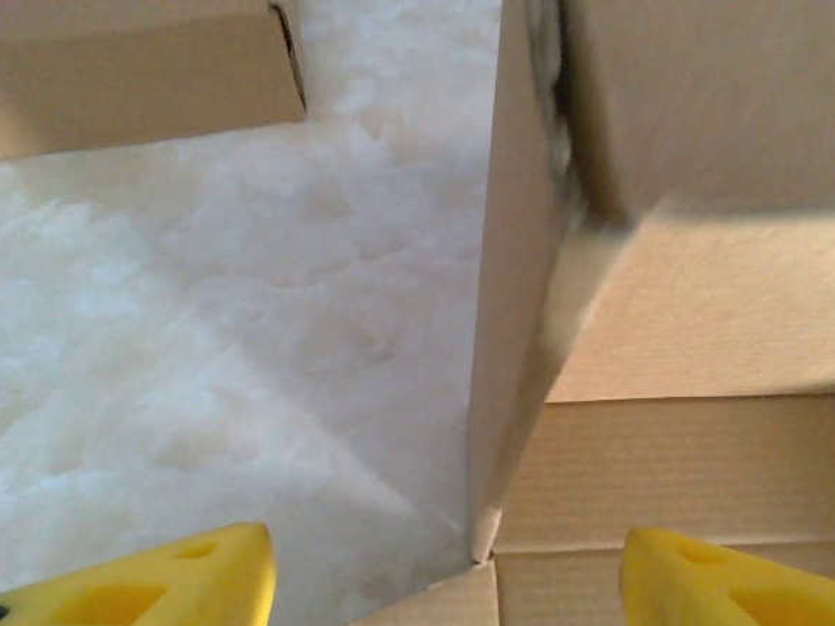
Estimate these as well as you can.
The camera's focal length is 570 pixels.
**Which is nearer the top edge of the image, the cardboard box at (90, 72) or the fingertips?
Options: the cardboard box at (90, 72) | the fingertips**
the cardboard box at (90, 72)

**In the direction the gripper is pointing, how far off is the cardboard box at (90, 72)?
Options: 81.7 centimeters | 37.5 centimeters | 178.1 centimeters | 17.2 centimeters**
17.2 centimeters

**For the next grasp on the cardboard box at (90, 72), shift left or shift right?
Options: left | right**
left

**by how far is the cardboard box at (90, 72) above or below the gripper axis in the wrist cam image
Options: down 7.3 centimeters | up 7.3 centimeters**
up 7.3 centimeters

